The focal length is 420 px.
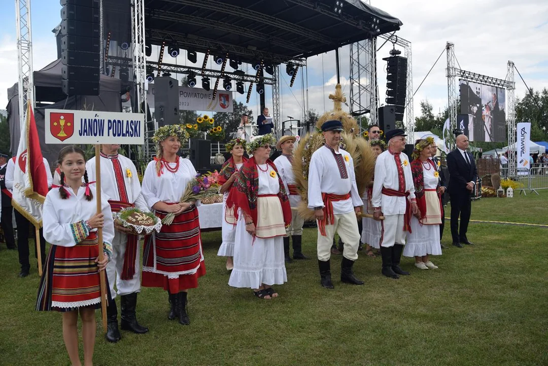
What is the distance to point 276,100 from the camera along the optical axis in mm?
20125

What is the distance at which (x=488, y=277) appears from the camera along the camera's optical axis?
5.27 metres

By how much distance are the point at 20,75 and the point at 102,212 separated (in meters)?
7.66

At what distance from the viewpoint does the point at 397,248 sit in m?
5.74

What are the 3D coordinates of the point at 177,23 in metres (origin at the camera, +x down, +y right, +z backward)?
(-5.78, -3.50, -15.30)

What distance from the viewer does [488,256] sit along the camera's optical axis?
20.9 ft

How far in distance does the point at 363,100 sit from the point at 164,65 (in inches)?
327

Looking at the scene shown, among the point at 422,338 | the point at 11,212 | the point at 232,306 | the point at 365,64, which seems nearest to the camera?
the point at 422,338

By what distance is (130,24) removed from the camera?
1148cm

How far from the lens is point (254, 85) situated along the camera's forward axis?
67.7ft

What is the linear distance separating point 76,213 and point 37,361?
4.57 feet

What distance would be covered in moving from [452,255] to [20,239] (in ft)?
21.5

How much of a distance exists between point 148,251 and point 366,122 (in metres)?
16.1

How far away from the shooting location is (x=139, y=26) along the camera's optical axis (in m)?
11.2

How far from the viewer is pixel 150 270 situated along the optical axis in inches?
157

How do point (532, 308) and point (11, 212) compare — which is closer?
point (532, 308)

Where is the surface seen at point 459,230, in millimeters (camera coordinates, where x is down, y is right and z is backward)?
(824, 3264, -7414)

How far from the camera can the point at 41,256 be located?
686 centimetres

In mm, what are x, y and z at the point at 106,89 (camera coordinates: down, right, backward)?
(-2521, -4526, -11438)

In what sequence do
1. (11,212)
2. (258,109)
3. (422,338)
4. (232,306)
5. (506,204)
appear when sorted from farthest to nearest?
(258,109)
(506,204)
(11,212)
(232,306)
(422,338)

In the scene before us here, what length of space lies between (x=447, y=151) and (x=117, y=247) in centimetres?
1545

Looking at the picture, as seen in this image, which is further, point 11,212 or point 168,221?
point 11,212
